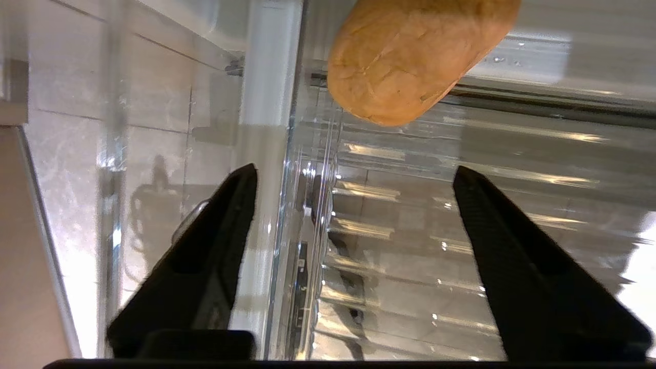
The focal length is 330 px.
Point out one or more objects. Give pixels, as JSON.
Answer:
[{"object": "potato", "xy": [415, 56]}]

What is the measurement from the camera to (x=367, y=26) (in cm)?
13.9
